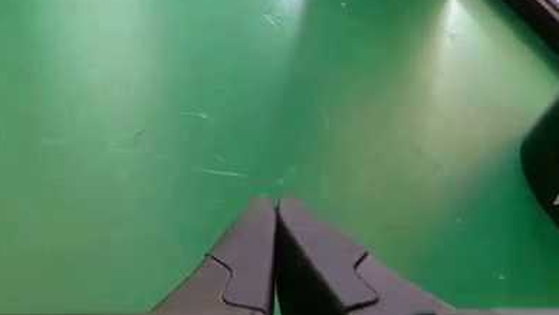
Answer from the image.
Depth estimate for the point at (306, 49), please. 26.3 centimetres.
From where this photo was taken, how far away is the point at (380, 289)? 6.6 centimetres.
How far would I have to move to get from the point at (370, 131) to the point at (66, 144) in a straight line? 14.3 centimetres.
